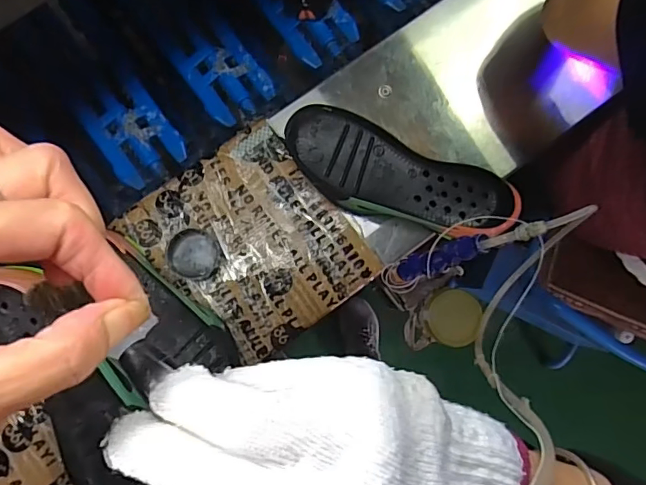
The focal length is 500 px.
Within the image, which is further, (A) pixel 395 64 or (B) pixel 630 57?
(B) pixel 630 57

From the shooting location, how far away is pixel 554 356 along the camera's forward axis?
4.334 feet

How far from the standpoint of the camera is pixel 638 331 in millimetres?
910

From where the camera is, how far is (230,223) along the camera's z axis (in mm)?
603

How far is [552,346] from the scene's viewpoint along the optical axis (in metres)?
1.319

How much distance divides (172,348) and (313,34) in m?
0.441

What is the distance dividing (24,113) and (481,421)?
2.496ft

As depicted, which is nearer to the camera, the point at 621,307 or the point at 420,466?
the point at 420,466

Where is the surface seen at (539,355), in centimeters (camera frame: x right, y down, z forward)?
(58.6, 30.5, 134.9)

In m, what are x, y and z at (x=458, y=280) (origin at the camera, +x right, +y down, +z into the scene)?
(0.330, 0.093, 1.212)

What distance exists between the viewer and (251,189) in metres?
0.611

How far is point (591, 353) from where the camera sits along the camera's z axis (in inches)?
49.02

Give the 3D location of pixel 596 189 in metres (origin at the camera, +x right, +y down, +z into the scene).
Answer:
(0.422, -0.082, 0.770)

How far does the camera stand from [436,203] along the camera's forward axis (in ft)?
1.976

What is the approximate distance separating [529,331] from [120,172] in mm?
1142

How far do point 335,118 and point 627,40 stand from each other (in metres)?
0.492

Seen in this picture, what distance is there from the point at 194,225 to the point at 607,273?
0.843m

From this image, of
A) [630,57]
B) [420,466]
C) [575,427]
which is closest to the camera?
[420,466]

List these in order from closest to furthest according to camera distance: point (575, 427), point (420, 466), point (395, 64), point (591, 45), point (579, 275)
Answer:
point (420, 466) → point (591, 45) → point (395, 64) → point (579, 275) → point (575, 427)

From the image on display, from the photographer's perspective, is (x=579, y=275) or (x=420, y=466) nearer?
(x=420, y=466)

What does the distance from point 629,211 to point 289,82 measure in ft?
1.878

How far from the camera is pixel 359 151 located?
61.1 cm

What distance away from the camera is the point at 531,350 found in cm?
135.9
